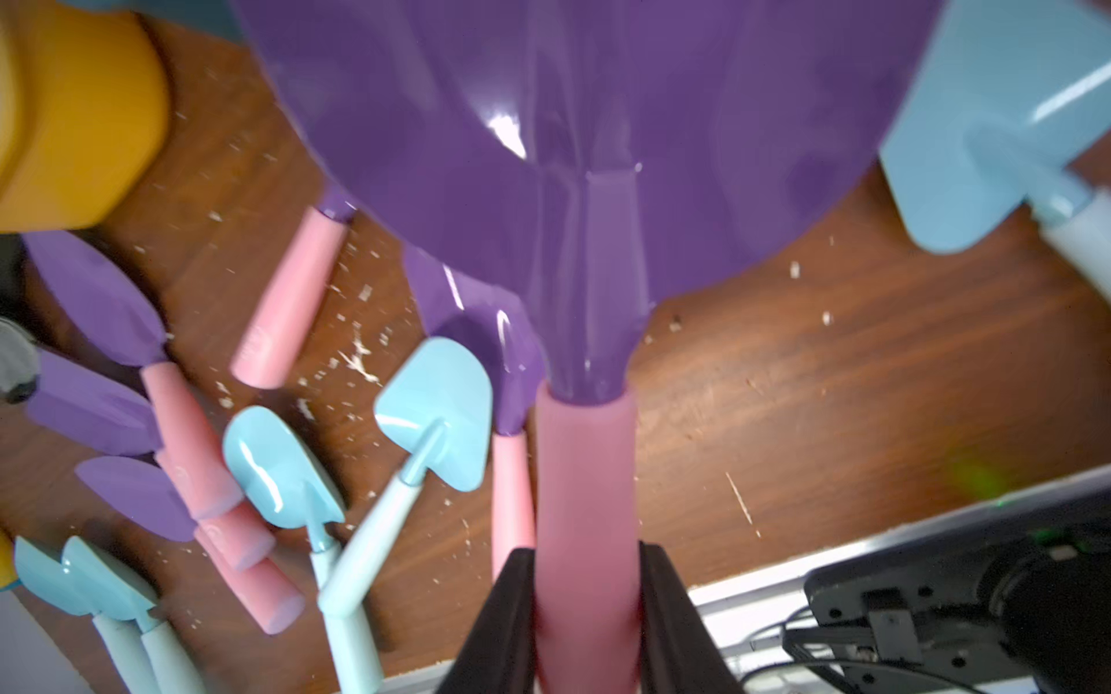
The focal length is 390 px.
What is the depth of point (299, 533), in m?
0.299
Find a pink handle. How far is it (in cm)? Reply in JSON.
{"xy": [279, 326], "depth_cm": 22.4}
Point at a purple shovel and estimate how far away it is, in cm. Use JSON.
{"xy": [468, 312], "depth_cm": 21.2}
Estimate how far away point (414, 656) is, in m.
0.293
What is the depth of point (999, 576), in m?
0.164
